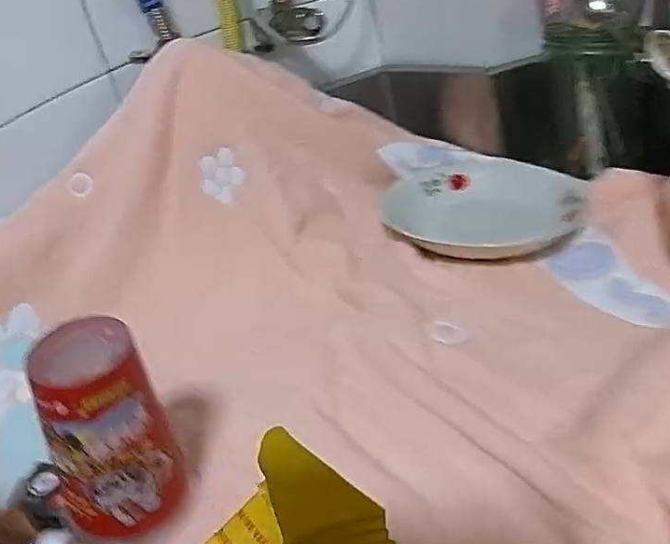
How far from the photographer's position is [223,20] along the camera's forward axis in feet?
1.841

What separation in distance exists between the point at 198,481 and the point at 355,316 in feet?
0.547

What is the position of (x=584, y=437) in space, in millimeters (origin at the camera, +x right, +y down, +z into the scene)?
(128, 79, 264)

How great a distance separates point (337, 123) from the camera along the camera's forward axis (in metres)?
0.549

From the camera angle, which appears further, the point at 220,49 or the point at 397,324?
the point at 220,49

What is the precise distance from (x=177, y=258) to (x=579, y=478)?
0.385m

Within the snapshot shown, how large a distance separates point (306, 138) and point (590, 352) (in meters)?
0.317

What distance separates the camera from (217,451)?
0.343 metres

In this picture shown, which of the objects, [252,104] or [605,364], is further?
[252,104]

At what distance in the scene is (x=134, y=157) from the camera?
505 millimetres

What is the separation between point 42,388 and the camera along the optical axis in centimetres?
23.7

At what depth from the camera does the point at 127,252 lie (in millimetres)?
508

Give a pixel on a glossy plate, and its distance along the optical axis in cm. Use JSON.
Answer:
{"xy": [478, 214], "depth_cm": 52.6}

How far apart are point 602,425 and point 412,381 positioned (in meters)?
0.120

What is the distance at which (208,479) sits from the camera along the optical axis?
1.063 feet

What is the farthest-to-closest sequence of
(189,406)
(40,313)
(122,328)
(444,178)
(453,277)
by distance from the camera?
(444,178) → (40,313) → (453,277) → (189,406) → (122,328)

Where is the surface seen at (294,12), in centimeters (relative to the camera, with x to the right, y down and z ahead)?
(-4.3, -27.6, 55.9)

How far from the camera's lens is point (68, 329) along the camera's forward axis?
26.9cm
